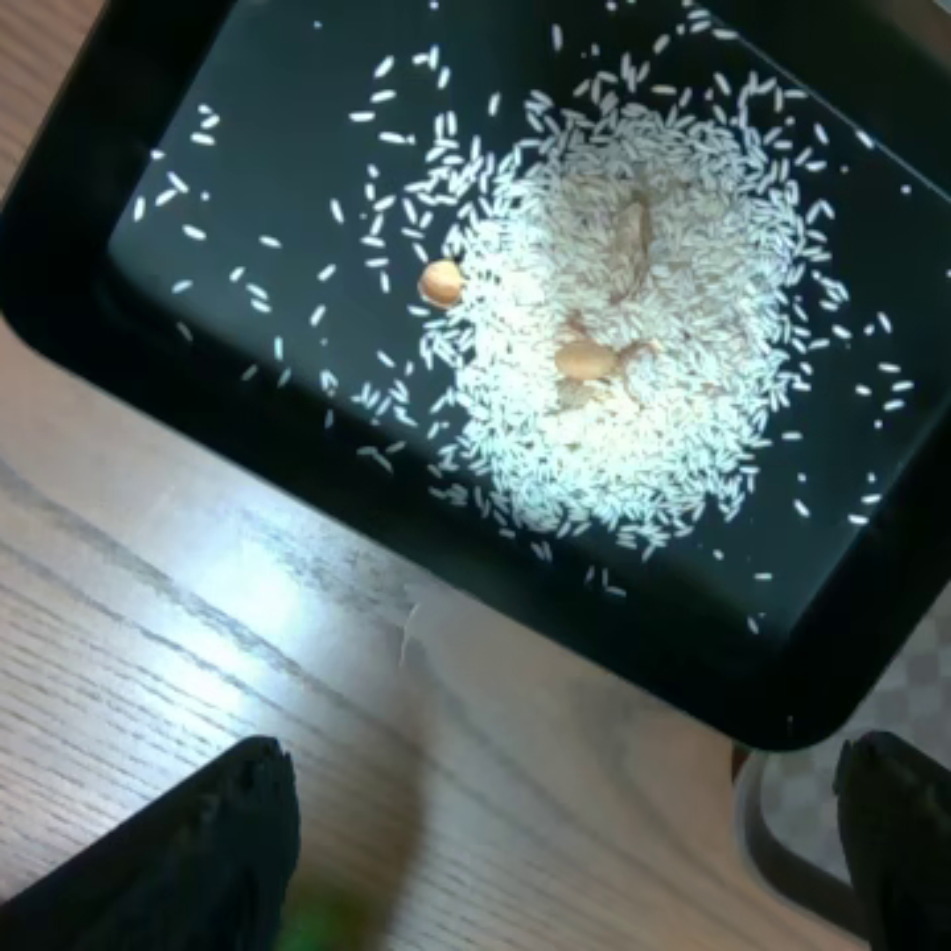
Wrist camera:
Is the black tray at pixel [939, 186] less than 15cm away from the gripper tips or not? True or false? False
